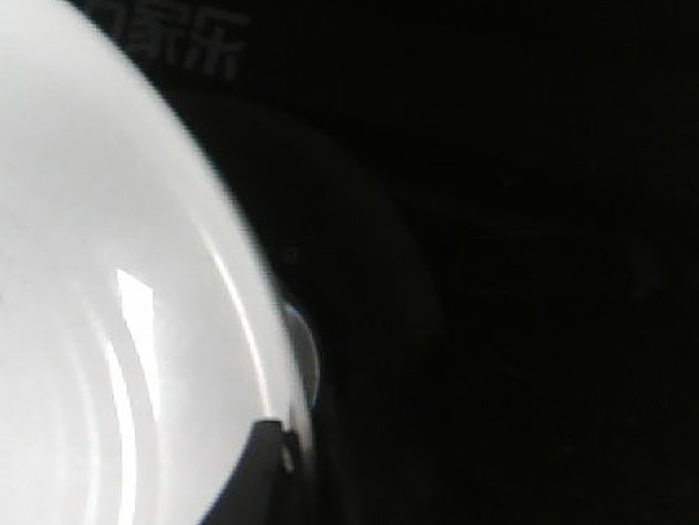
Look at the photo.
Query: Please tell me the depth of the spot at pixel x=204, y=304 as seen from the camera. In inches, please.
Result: 4.9 in
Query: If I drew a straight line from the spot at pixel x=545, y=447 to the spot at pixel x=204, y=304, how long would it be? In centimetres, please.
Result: 7.9 cm
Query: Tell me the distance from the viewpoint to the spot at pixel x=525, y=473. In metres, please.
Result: 0.165 m
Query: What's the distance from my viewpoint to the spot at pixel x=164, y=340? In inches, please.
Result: 5.0 in
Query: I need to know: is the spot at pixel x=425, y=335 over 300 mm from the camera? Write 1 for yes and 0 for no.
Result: 0
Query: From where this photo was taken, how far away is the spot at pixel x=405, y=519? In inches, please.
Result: 3.2 in
